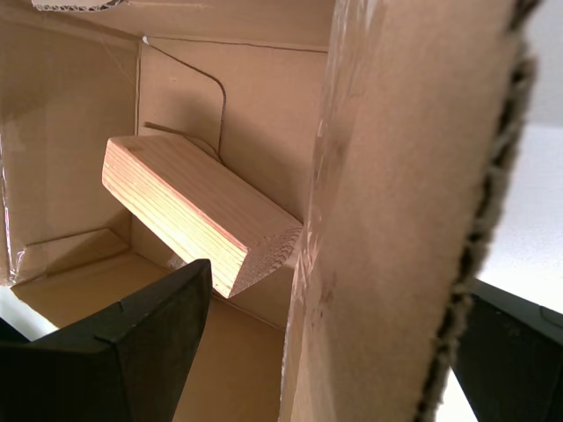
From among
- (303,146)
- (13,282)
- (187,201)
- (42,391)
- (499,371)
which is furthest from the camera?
(13,282)

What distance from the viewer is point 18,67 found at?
0.701 ft

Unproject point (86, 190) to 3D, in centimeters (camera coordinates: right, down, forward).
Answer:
(-16.3, -1.8, 27.4)

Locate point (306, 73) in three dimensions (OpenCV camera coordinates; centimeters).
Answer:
(1.1, -8.5, 20.9)

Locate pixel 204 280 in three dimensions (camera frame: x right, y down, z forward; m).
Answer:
(-0.024, 0.019, 0.097)

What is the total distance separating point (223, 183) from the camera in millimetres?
223

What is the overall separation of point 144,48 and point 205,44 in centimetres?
6.6

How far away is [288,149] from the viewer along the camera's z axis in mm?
224

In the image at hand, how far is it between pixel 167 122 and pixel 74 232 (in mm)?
117

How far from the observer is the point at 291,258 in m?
0.239

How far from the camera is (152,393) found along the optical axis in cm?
6.9

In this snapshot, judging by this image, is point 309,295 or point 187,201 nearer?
point 309,295

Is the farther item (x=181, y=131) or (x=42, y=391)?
(x=181, y=131)

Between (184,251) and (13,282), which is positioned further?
(13,282)

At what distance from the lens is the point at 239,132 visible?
24.1 centimetres

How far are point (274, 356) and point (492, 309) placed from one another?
0.588 ft

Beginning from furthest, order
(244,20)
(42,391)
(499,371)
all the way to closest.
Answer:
(244,20) → (499,371) → (42,391)

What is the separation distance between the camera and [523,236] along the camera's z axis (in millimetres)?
172

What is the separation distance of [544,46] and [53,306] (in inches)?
12.81

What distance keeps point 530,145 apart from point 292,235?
135 millimetres

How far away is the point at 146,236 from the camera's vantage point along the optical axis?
1.028ft

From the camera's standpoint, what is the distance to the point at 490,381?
75mm

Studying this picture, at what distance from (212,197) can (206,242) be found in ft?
0.098
